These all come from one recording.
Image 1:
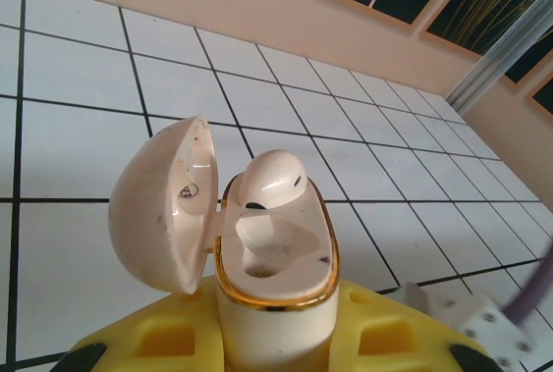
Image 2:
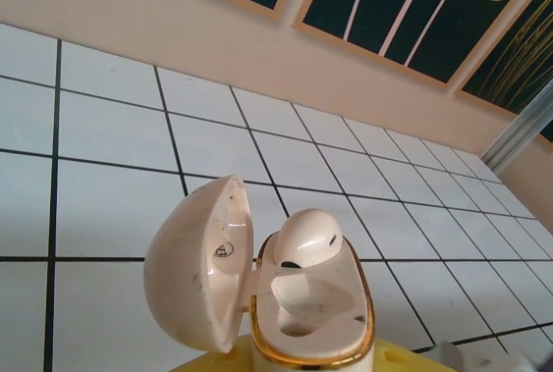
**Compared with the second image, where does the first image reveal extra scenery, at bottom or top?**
Bottom.

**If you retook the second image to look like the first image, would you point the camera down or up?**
Down.

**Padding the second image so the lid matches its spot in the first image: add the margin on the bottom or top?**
Bottom.

